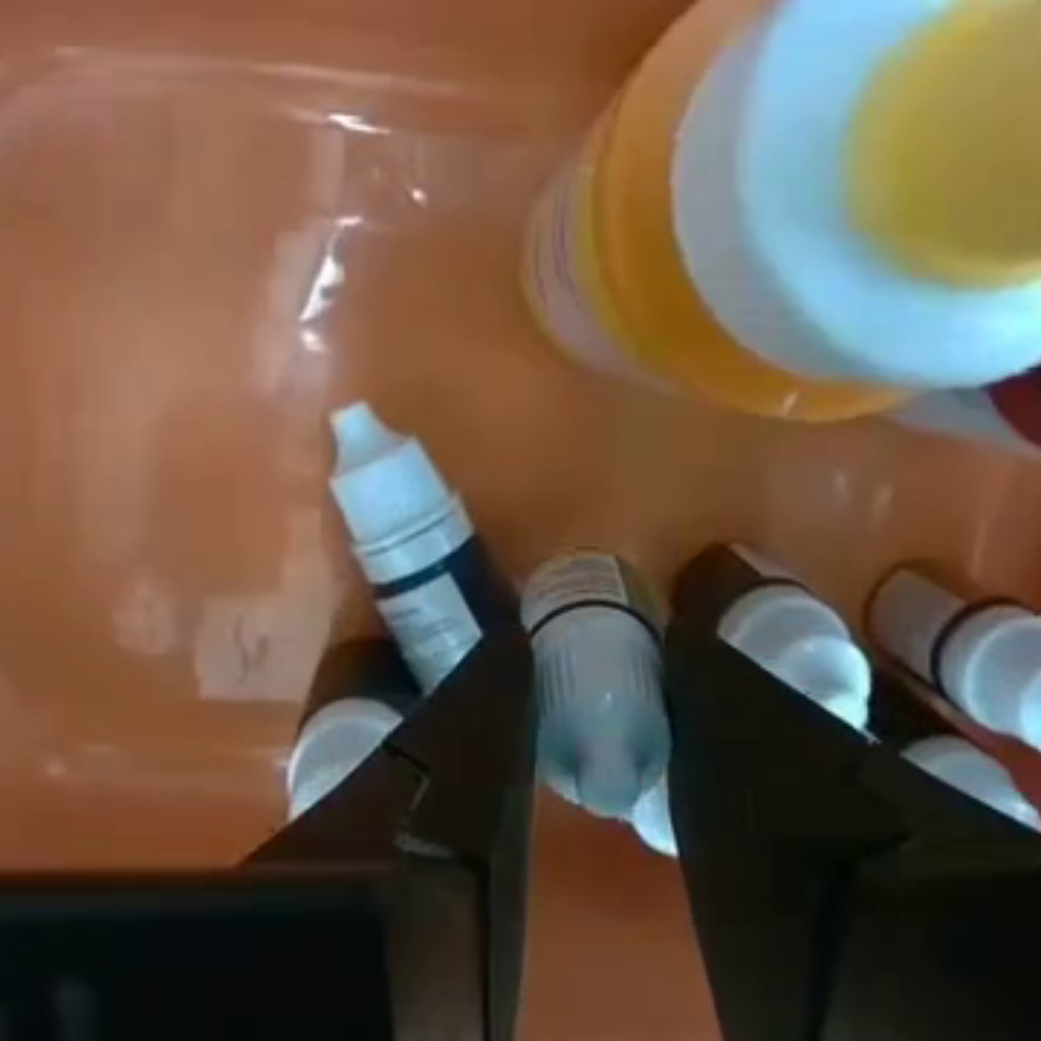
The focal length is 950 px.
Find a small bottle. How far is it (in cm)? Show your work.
Pixel: (981, 649)
Edge pixels: (977, 721), (1031, 613)
Size in the image = √((1031 − 977)² + (721 − 613)²) = 121 px
Actual size ≈ 1.7 cm
Distance = focal length × actual size ÷ size in the image = 950 × 1.7 ÷ 121 = 13.3 cm
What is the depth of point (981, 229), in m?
0.046
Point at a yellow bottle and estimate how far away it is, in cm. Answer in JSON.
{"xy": [854, 212], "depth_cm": 5.1}
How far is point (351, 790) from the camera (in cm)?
6.8
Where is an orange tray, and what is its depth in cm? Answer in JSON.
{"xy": [30, 244], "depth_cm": 13.8}
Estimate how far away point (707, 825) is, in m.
0.090
